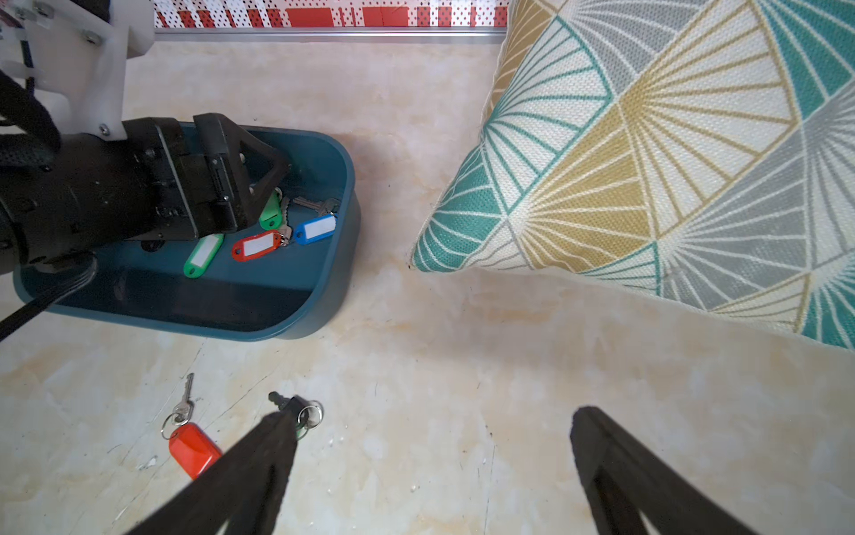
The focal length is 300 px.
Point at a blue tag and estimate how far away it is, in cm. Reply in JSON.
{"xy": [319, 227], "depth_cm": 29.1}
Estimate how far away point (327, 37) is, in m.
0.416
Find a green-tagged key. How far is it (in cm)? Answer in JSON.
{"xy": [194, 264], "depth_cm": 28.3}
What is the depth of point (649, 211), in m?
0.158
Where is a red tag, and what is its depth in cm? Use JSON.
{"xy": [250, 248], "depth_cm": 28.6}
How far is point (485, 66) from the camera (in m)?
0.371
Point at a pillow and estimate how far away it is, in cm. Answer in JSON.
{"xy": [657, 170], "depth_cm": 15.2}
